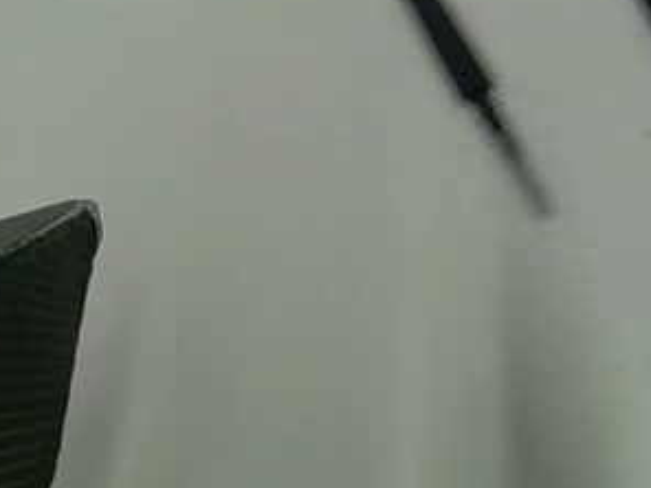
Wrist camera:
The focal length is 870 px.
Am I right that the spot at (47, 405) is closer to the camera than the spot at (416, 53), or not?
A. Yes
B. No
A. Yes
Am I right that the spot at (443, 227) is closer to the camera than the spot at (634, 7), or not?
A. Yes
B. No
A. Yes
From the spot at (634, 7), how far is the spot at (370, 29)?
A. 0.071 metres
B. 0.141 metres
A. 0.071 metres
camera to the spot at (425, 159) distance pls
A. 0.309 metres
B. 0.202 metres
B. 0.202 metres
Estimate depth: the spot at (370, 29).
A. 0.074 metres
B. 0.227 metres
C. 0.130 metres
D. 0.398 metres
B. 0.227 metres
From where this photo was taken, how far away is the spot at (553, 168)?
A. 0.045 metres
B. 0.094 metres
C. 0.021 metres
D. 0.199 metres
D. 0.199 metres
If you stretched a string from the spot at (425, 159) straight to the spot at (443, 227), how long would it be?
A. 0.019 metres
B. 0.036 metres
A. 0.019 metres
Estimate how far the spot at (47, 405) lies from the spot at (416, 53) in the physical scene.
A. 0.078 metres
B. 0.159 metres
B. 0.159 metres
